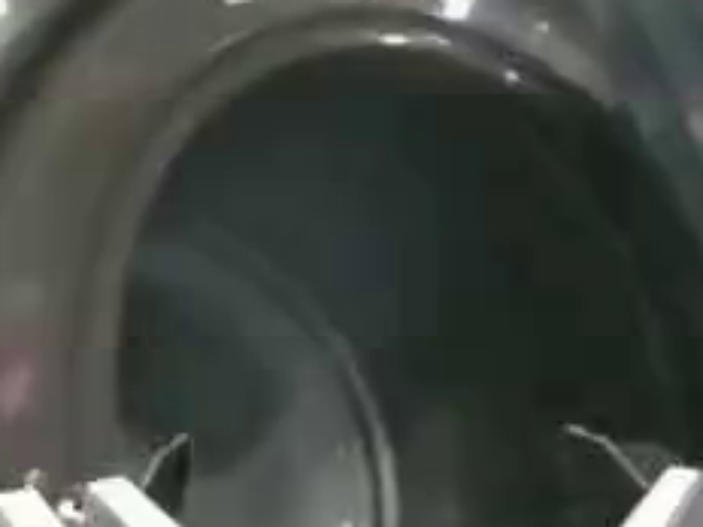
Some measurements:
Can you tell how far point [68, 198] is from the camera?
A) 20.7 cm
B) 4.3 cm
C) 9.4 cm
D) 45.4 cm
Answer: D) 45.4 cm
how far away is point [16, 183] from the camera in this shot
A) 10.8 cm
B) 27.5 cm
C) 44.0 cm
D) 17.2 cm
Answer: C) 44.0 cm
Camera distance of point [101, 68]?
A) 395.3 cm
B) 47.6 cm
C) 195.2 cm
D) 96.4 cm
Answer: B) 47.6 cm
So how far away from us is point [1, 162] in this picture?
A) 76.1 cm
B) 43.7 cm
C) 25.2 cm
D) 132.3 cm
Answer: B) 43.7 cm
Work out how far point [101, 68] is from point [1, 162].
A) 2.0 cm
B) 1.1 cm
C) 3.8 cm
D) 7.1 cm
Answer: D) 7.1 cm
